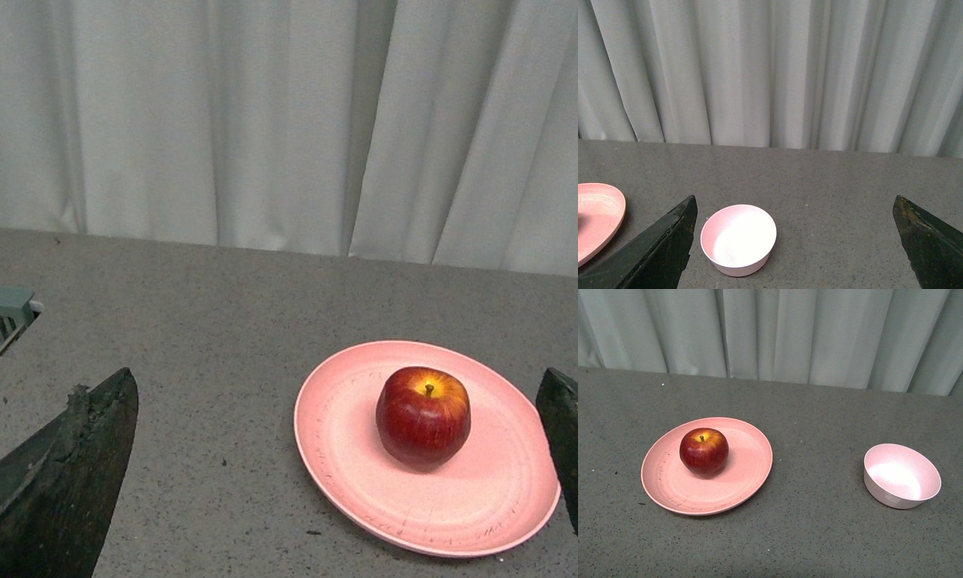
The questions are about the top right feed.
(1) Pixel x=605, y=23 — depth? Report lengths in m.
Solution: About 0.54 metres.
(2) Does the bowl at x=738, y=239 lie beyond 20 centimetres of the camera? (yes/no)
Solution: Yes.
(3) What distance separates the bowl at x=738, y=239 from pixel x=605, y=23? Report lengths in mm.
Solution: About 556 millimetres.
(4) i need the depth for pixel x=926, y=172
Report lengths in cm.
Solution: About 61 centimetres.
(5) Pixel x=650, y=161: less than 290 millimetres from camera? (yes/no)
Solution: No.
